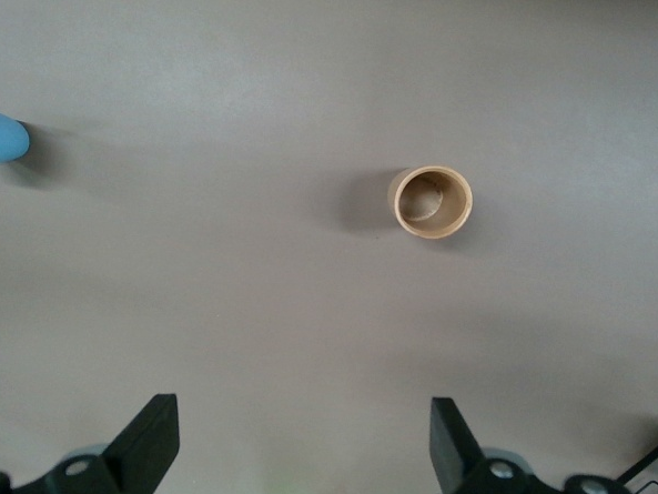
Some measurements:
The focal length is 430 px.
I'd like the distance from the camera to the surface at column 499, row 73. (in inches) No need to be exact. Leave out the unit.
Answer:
22
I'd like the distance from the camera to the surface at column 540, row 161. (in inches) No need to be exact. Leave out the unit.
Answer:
22
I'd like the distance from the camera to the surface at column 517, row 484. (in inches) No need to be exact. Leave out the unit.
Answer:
4
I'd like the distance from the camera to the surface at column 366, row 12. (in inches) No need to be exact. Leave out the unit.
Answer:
21
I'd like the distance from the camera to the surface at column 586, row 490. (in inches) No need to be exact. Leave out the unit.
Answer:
4
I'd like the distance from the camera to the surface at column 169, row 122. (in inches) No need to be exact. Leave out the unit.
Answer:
23
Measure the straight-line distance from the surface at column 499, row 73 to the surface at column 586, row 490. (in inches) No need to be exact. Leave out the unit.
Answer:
22
